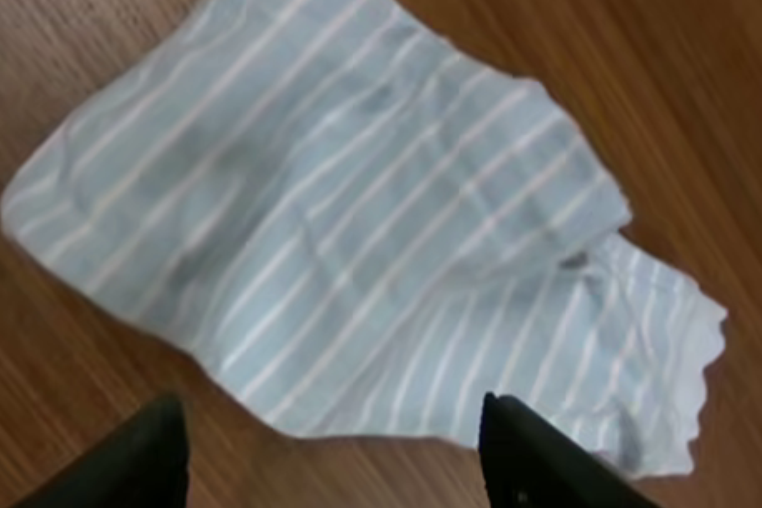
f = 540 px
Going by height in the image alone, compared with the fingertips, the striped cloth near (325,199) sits higher.
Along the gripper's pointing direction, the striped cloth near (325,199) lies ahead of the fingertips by 6.3 cm.
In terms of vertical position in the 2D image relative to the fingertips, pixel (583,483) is further down.
